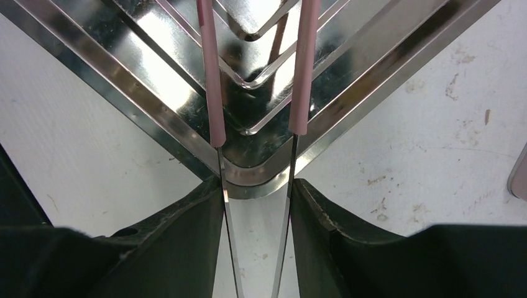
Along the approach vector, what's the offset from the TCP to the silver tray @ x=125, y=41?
For the fingertips to be even with the silver tray @ x=125, y=41, the arm must advance 7.4 cm.

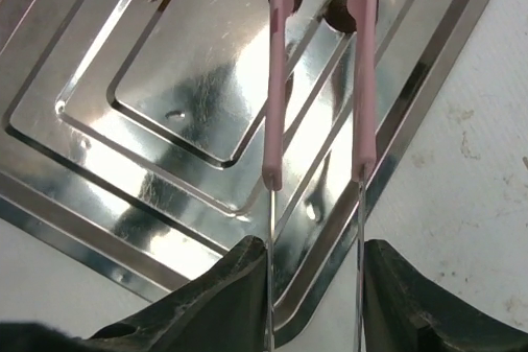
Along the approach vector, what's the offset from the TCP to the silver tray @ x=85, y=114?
For the fingertips to be even with the silver tray @ x=85, y=114, the arm must advance 12.7 cm.

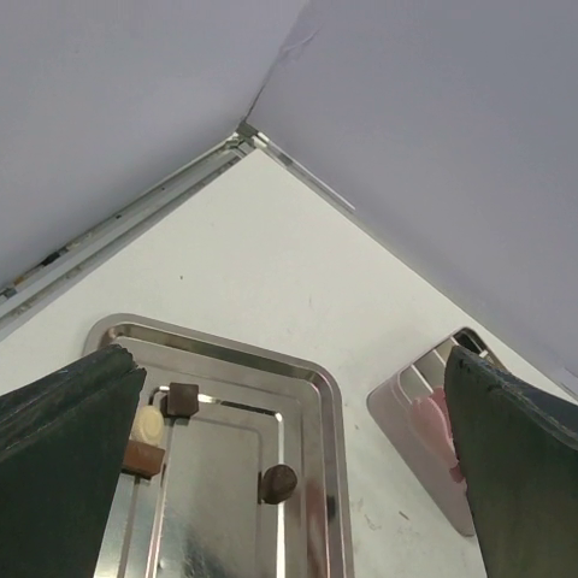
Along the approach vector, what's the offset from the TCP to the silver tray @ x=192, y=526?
For the fingertips to be even with the silver tray @ x=192, y=526, the arm must advance 3.7 cm.

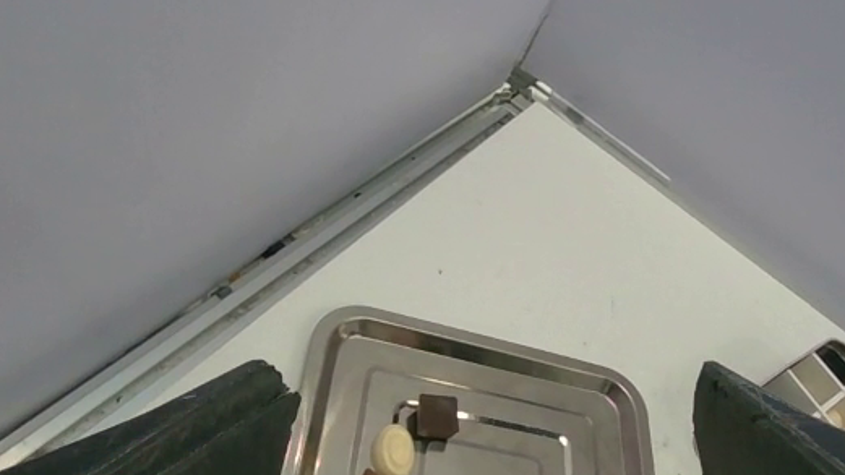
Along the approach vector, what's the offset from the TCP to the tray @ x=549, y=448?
For the fingertips to be even with the tray @ x=549, y=448, the arm must advance 15.3 cm.

